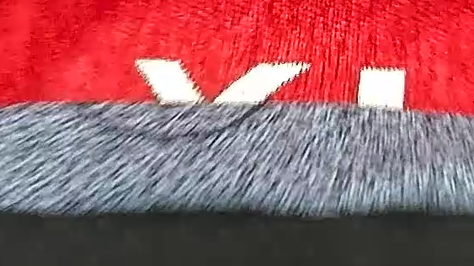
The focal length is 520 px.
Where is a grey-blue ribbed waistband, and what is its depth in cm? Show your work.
Position in the image: (262, 159)
Endpoints: (270, 216), (272, 103)
Span in the image = √((272 - 270)² + (216 - 103)²) = 113 px
Real span ≈ 3.4 cm
Distance from the camera = focal length · real span / span in the image = 520 · 3.4 / 113 = 15.6 cm
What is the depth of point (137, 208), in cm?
15.5
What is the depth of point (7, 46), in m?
0.193
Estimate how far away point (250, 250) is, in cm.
14.3
